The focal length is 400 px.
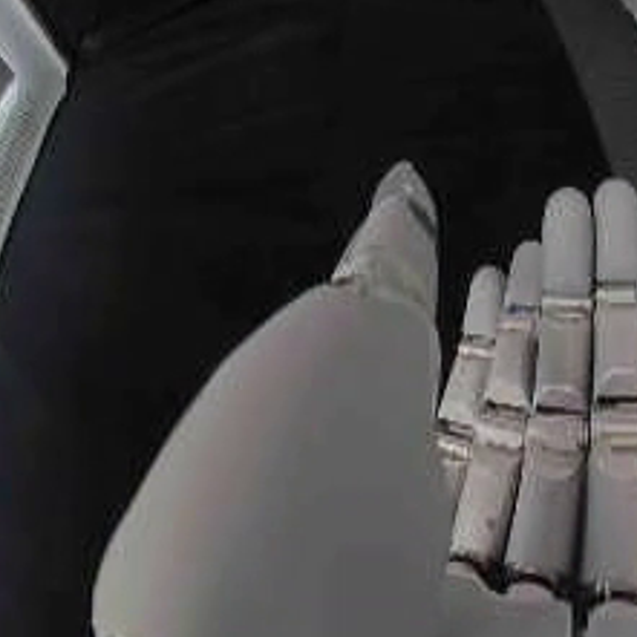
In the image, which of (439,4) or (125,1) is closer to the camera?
(439,4)

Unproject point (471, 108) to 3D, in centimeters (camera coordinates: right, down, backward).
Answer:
(33.6, -38.5, -79.2)

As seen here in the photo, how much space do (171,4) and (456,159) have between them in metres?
1.328

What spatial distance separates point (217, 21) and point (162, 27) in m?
0.289

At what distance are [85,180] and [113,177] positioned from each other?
14.3cm

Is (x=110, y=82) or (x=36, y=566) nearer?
(x=36, y=566)

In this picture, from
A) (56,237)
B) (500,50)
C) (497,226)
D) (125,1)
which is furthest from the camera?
(125,1)

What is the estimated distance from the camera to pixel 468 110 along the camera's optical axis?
0.791 m

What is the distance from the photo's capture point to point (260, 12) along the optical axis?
1166 mm

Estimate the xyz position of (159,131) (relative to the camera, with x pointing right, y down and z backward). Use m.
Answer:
(-0.473, -0.439, -1.067)

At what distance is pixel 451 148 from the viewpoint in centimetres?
76.7

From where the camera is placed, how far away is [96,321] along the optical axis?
87.5 cm

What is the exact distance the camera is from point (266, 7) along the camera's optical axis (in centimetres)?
117.1

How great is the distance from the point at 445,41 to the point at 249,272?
0.689 meters

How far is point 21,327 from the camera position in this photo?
37.98 inches

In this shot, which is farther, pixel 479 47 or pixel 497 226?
pixel 479 47

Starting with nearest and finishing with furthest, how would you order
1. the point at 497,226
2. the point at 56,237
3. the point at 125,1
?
1. the point at 497,226
2. the point at 56,237
3. the point at 125,1

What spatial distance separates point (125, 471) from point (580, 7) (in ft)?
3.158

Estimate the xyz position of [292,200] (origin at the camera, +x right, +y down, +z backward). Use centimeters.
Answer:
(-5.7, -20.3, -82.8)

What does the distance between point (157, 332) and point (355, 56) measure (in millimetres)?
740

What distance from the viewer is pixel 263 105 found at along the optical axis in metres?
0.976

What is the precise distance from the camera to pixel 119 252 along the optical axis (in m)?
0.932

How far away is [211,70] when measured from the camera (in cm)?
111.0
